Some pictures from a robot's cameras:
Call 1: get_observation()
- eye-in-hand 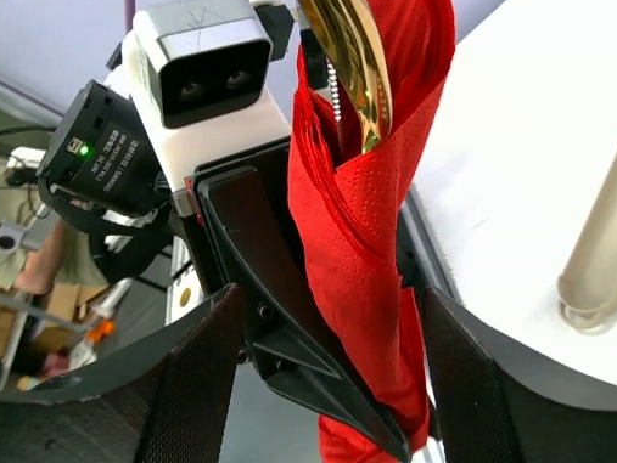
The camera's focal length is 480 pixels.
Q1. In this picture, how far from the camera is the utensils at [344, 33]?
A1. approx. 0.101 metres

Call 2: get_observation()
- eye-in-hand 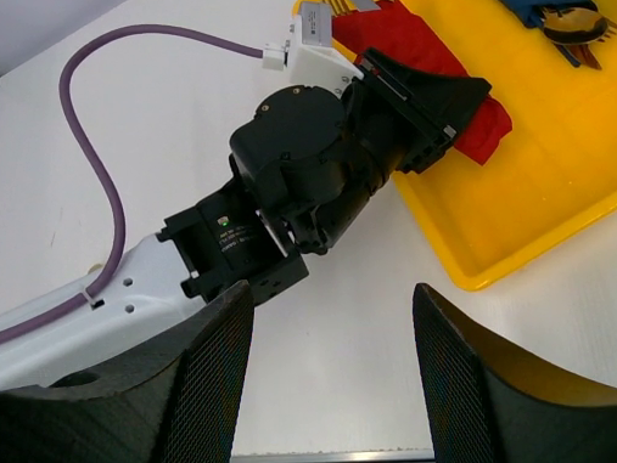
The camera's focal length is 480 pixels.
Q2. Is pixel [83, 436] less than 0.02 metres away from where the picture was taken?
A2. no

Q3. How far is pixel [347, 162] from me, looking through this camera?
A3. approx. 0.291 metres

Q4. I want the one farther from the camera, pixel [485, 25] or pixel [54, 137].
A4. pixel [54, 137]

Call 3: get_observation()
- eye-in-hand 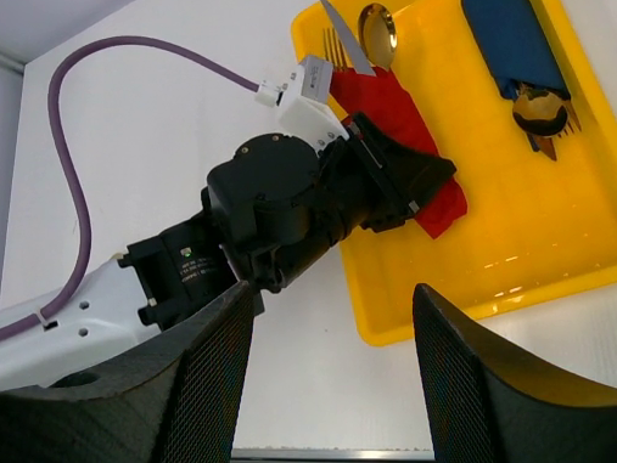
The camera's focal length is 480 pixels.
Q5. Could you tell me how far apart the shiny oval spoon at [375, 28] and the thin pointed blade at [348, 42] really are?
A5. approx. 0.030 metres

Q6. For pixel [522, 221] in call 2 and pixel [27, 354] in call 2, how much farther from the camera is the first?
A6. approx. 0.124 metres

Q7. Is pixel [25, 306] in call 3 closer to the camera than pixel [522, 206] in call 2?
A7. yes

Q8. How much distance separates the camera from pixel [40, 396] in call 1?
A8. approx. 0.066 metres

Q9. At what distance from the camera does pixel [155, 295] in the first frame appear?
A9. approx. 3.211 metres

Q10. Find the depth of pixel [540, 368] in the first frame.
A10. approx. 0.082 metres

